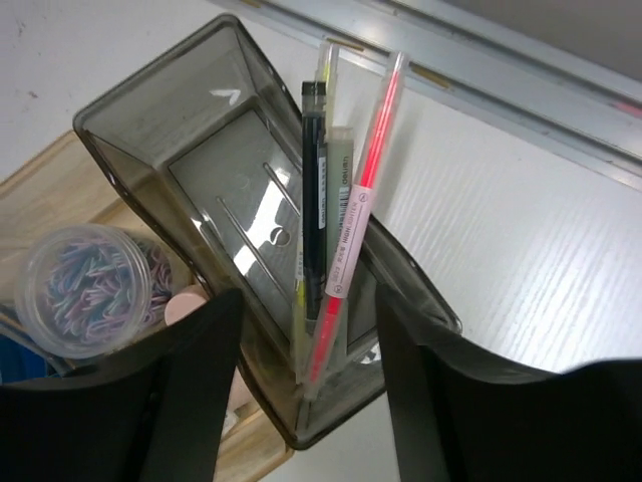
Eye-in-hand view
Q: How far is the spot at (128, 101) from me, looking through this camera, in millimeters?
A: About 165 mm from the camera.
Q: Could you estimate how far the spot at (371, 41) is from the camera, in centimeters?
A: I'd estimate 23.6 cm.
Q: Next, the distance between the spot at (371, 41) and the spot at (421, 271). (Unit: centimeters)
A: They're about 15.6 cm apart.
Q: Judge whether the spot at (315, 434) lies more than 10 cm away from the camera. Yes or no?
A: Yes
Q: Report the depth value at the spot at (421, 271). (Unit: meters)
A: Around 0.152 m.
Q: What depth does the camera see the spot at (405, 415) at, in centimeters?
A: Roughly 10.0 cm.
